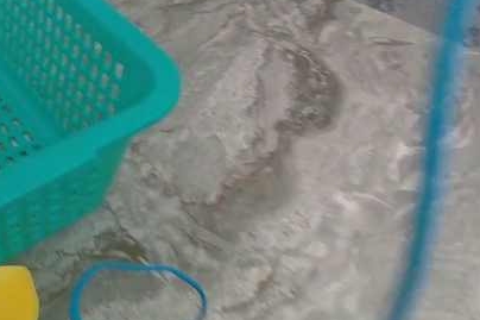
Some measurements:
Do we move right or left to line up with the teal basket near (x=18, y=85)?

left

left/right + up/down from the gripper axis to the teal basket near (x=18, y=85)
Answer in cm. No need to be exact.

18 cm to the left, 5 cm down

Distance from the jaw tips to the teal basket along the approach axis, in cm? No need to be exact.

24 cm

